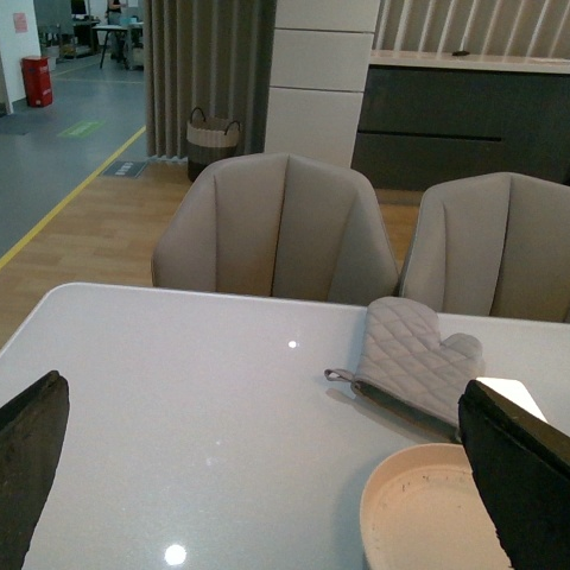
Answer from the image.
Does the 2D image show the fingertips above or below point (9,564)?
above

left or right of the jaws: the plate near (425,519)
right

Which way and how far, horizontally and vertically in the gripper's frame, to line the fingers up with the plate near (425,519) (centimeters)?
right by 18.7 cm, then down by 33.7 cm

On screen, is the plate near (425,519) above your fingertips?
no

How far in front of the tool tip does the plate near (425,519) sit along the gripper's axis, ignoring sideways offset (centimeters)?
19.7 cm

